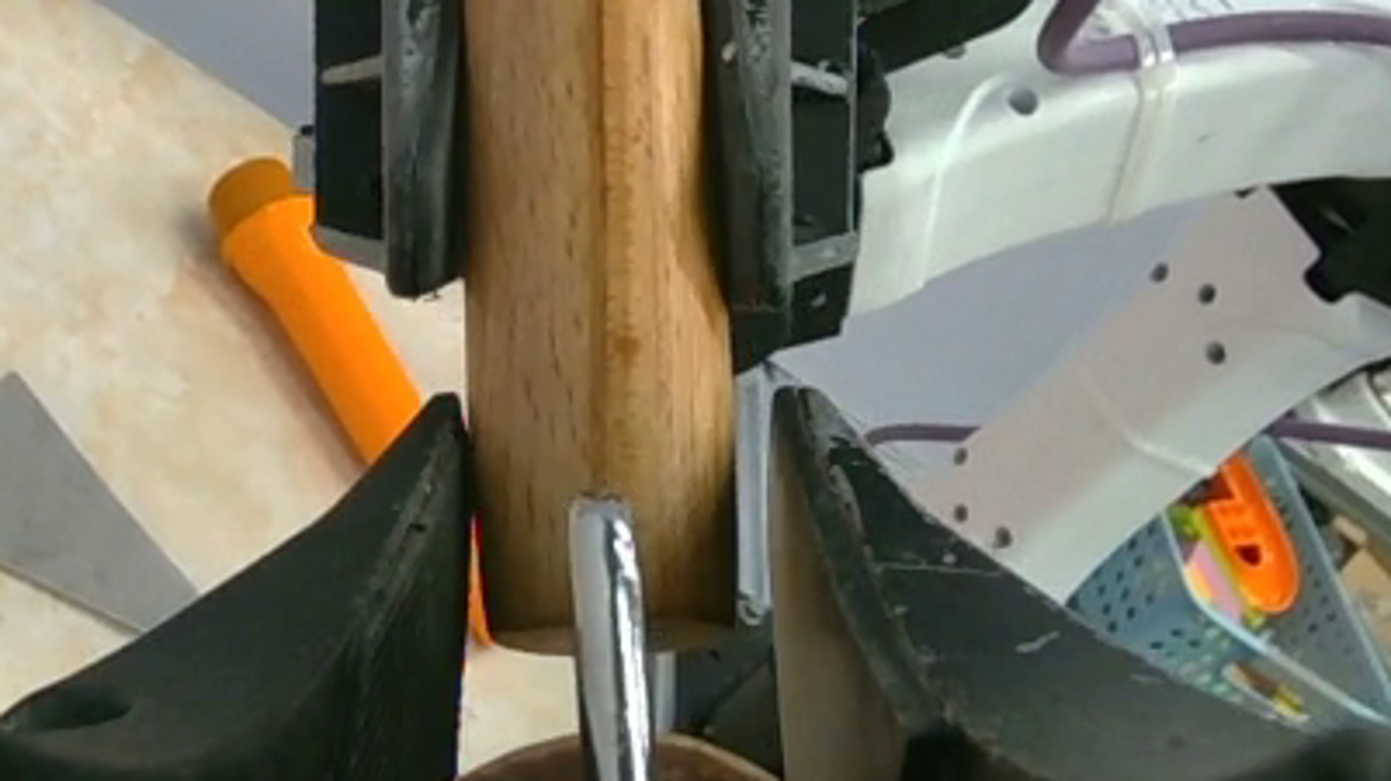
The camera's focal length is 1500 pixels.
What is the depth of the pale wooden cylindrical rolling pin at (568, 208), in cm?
14.0
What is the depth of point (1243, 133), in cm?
38.2
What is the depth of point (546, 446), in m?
0.130
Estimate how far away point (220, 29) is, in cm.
82.2
